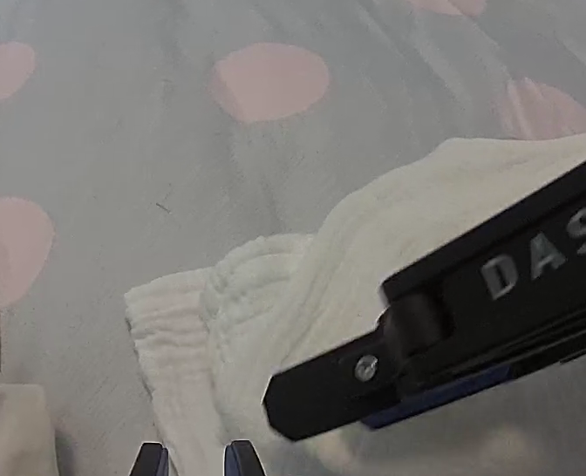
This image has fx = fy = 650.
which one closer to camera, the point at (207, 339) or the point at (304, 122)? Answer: the point at (207, 339)
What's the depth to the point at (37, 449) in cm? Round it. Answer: 20 centimetres
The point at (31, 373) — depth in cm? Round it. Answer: 25 centimetres
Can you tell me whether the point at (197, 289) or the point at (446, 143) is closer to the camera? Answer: the point at (197, 289)
